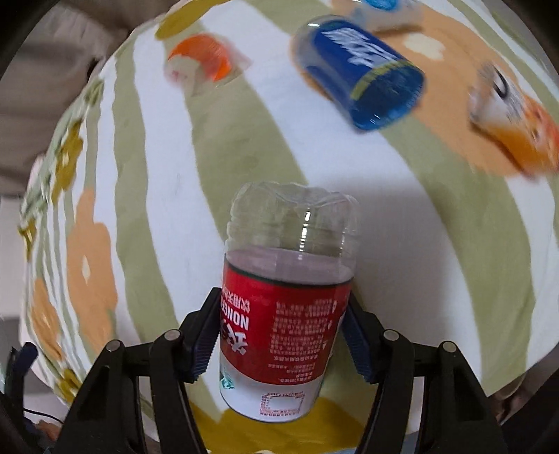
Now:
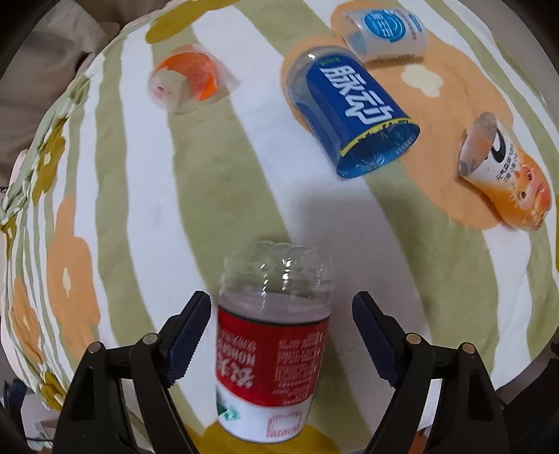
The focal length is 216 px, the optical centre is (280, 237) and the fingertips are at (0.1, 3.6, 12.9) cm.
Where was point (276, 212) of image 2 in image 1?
[296, 168]
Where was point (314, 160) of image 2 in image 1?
[330, 117]
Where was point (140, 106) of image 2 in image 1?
[157, 95]
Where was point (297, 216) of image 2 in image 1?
[319, 171]
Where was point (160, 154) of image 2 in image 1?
[178, 133]
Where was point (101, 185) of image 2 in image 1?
[120, 172]
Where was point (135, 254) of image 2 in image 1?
[153, 227]
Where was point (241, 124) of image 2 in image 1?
[256, 92]
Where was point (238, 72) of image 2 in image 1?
[249, 54]
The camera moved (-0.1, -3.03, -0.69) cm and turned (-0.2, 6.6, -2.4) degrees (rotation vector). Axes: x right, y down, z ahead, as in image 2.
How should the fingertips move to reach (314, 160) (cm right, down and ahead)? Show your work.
Same point in image 1: (330, 117)
Lens distortion: too large to triangulate
Depth ≈ 14.0 cm
Right of the camera ≈ 2.4 cm
Down from the camera ≈ -5.3 cm
Offset = (right, down, depth) - fingertips = (2.4, -5.3, 14.0) - (0.1, 3.6, 12.9) = (2.3, -8.9, 1.1) cm
Would the fingertips close on that exact spot? no
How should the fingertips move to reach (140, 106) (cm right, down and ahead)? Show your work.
Same point in image 1: (157, 95)
Lens distortion: too large to triangulate
Depth ≈ 18.4 cm
Right of the camera ≈ -17.0 cm
Down from the camera ≈ -15.9 cm
Offset = (right, down, depth) - fingertips = (-17.0, -15.9, 18.4) - (0.1, 3.6, 12.9) = (-17.1, -19.5, 5.5) cm
Would the fingertips close on that exact spot? no
